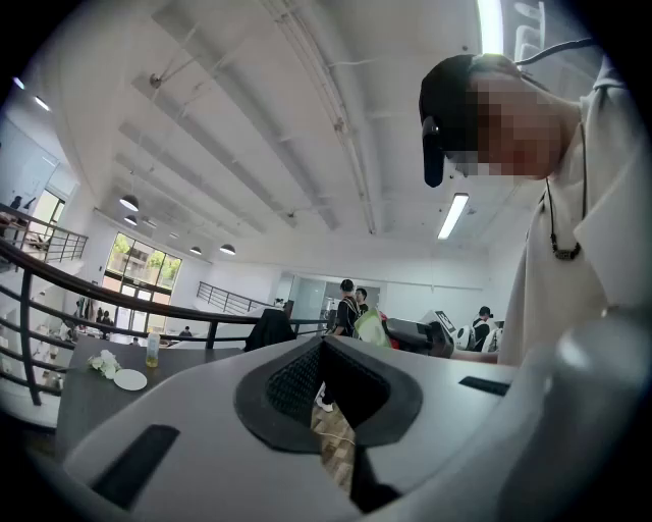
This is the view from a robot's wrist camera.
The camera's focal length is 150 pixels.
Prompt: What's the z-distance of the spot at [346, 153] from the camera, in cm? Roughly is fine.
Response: approximately 199 cm

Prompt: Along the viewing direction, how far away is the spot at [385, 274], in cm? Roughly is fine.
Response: approximately 376 cm

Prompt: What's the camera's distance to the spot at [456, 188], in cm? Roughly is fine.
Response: approximately 203 cm

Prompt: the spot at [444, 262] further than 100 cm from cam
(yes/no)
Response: yes

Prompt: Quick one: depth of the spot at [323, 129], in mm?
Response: approximately 1925 mm

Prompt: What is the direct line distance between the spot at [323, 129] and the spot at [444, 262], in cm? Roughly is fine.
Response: approximately 374 cm

